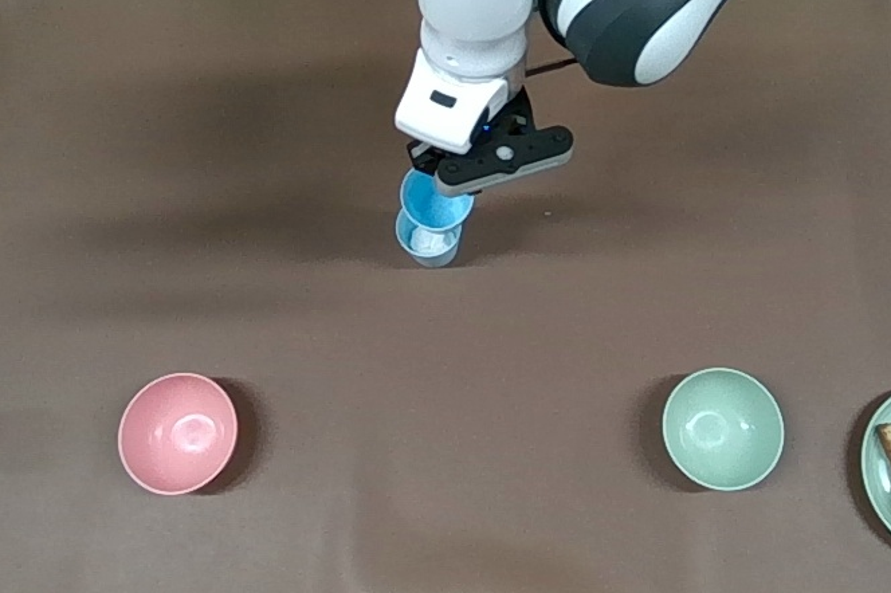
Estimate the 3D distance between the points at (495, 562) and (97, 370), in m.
0.53
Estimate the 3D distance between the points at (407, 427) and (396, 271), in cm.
19.1
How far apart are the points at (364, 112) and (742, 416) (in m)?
0.61
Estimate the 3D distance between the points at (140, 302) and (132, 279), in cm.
3.3
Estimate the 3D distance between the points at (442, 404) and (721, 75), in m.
0.57
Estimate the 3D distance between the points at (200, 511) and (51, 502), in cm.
17.3
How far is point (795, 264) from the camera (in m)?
1.09
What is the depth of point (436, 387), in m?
1.05
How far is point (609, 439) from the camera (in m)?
1.03
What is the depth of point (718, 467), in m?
1.00
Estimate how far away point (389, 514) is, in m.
1.01
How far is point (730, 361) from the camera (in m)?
1.05
